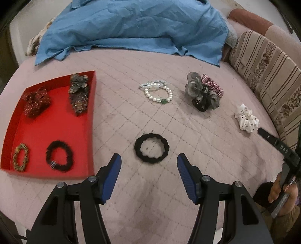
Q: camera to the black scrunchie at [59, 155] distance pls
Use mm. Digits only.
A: 147
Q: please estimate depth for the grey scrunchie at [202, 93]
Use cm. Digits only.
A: 23.7
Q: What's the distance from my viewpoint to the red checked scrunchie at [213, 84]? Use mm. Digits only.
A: 267
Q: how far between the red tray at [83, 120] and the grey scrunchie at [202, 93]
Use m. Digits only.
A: 0.258
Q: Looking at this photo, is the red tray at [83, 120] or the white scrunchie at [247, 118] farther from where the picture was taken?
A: white scrunchie
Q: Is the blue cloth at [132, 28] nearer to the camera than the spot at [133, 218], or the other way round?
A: spot at [133, 218]
